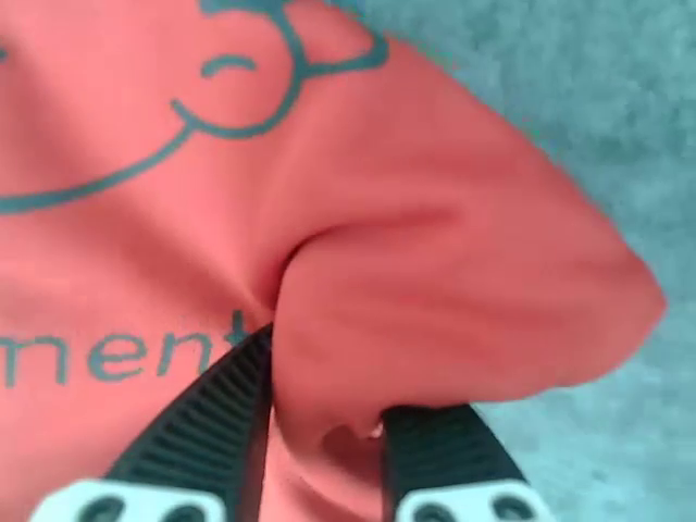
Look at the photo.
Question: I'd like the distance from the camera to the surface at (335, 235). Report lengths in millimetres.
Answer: I'd say 106 millimetres.

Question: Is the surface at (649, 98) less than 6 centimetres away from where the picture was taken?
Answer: No

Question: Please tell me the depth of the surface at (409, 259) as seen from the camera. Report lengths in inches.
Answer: It's about 4.1 inches away.

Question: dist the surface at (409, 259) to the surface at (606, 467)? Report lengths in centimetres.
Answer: The distance is about 9.4 centimetres.

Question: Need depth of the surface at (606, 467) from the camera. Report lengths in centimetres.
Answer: 14.3 centimetres.

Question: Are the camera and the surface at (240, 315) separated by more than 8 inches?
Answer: No

